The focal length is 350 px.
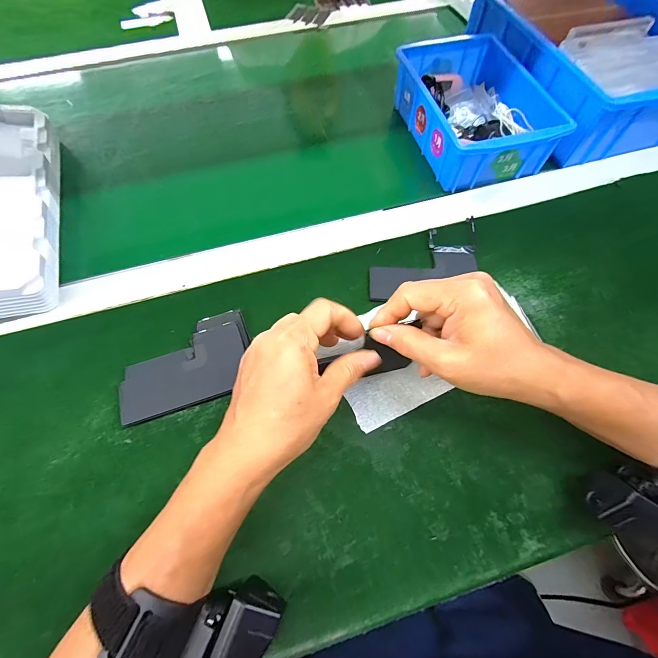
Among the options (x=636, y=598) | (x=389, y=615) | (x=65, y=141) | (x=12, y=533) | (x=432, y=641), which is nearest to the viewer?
(x=389, y=615)

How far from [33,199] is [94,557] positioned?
34.2 cm

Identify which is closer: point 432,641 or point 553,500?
point 553,500

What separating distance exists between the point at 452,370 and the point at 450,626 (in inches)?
10.75

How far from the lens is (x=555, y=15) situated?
51.1 cm

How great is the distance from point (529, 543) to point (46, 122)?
0.648 metres

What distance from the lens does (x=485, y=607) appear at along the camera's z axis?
333 mm

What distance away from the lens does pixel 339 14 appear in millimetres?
584

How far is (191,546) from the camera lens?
0.185 meters

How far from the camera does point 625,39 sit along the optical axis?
402 millimetres

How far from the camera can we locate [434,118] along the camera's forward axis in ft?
1.249

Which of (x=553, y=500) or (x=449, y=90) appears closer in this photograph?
(x=553, y=500)

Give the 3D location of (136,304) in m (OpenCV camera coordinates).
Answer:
(-0.188, -0.024, 0.338)

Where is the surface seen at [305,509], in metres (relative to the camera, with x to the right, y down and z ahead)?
(-0.018, 0.134, 0.257)

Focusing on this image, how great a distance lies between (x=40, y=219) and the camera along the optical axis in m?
0.346

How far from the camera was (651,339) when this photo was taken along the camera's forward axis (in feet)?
1.053

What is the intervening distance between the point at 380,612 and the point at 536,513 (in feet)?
0.431

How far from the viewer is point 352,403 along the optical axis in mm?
290

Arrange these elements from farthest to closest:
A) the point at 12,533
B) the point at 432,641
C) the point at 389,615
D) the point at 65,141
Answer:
the point at 65,141
the point at 432,641
the point at 12,533
the point at 389,615

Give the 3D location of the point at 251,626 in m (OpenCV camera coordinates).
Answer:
(-0.043, 0.166, 0.193)

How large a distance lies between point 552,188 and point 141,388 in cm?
63.6

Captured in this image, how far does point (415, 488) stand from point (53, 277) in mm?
387

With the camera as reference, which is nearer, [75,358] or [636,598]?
[75,358]
